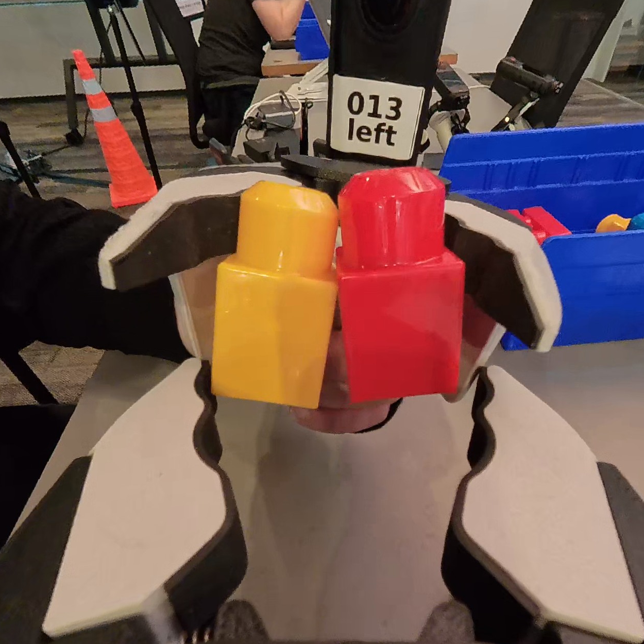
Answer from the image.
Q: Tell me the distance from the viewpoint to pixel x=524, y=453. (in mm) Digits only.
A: 83
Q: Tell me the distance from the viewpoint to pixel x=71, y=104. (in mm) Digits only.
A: 3611
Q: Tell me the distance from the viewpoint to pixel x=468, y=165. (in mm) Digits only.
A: 430
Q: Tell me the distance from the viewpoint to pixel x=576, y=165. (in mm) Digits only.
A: 434
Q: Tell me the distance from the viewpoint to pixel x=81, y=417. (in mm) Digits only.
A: 298
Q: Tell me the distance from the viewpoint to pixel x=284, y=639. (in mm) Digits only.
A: 174
